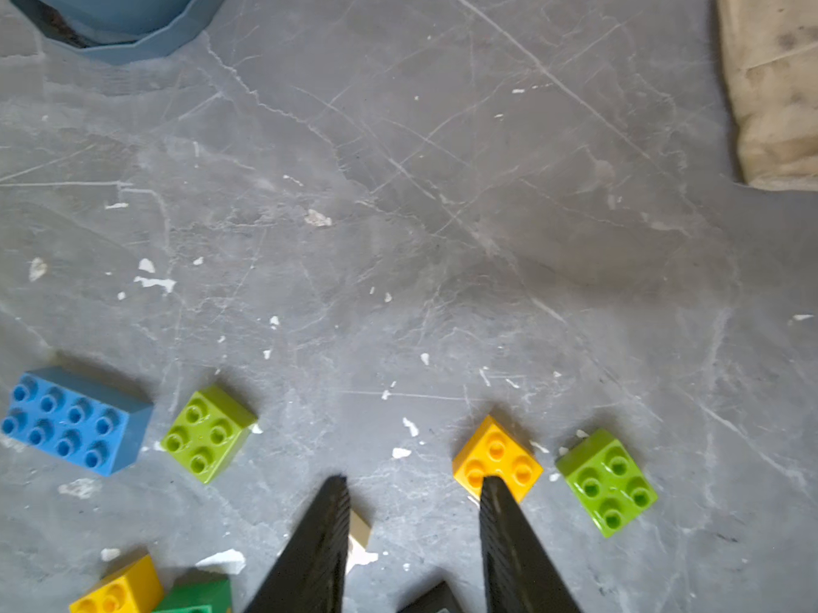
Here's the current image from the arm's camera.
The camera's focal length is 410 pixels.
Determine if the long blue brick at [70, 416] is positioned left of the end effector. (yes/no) Yes.
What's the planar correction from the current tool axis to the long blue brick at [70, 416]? Left: 17.4 centimeters / down: 7.1 centimeters.
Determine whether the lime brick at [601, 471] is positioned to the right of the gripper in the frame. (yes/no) Yes.
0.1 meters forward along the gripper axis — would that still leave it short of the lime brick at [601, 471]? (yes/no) No.
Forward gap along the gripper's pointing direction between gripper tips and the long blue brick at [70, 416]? Around 9.0 centimeters.
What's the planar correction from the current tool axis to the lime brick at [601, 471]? Right: 9.3 centimeters / down: 8.5 centimeters.
